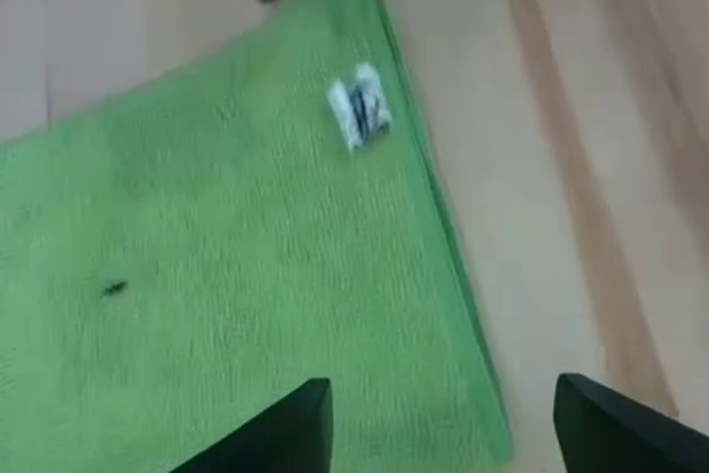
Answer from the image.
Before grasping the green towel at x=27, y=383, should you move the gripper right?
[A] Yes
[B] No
[B]
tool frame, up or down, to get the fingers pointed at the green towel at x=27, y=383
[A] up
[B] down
[B]
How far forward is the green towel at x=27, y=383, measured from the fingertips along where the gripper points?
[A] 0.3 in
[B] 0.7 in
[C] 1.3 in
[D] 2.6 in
[D]
